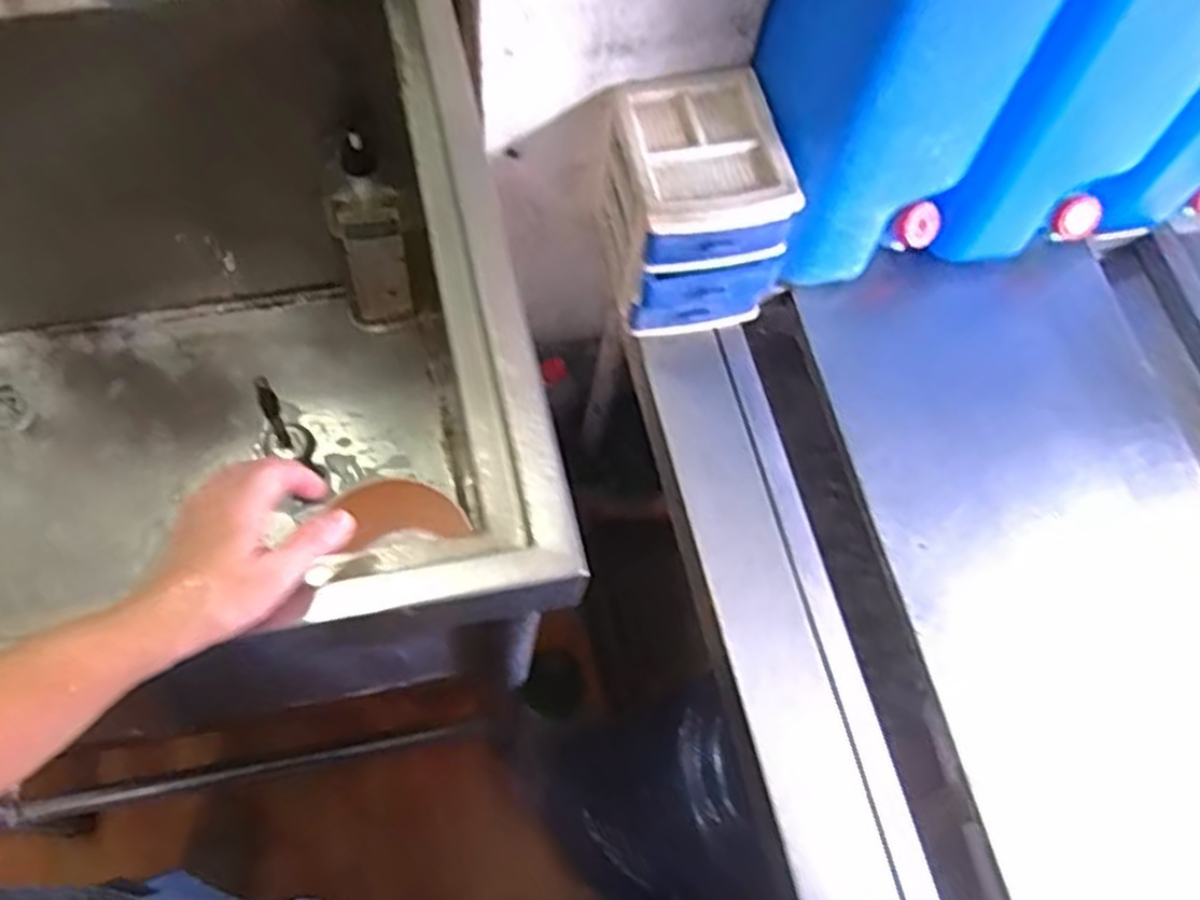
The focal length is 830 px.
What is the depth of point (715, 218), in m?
0.724
